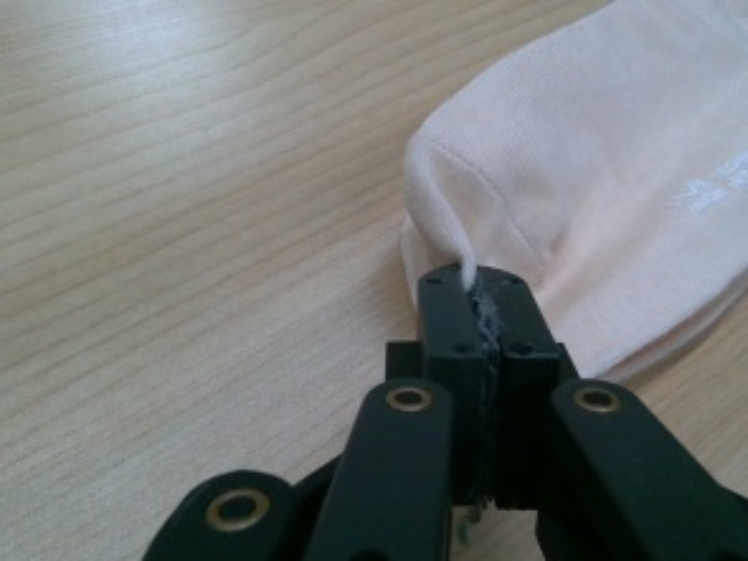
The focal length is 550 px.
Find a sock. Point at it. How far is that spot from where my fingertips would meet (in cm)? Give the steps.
Where the fingertips would meet: pixel (462, 314), depth ≈ 11.2 cm
Sock: pixel (619, 168), depth ≈ 13.8 cm
Forward = object depth - fingertip depth = 13.8 - 11.2 = 2.6 cm
Right of the fingertips ≈ 4.2 cm
Down from the fingertips ≈ -3.6 cm
Total distance = sqrt(forward^2 + right^2 + down^2) = sqrt(2.6^2 + 4.2^2 + (-3.6)^2) = 6.1 cm
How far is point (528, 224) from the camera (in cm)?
11.5
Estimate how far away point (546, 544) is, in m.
0.080
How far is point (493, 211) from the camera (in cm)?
10.7
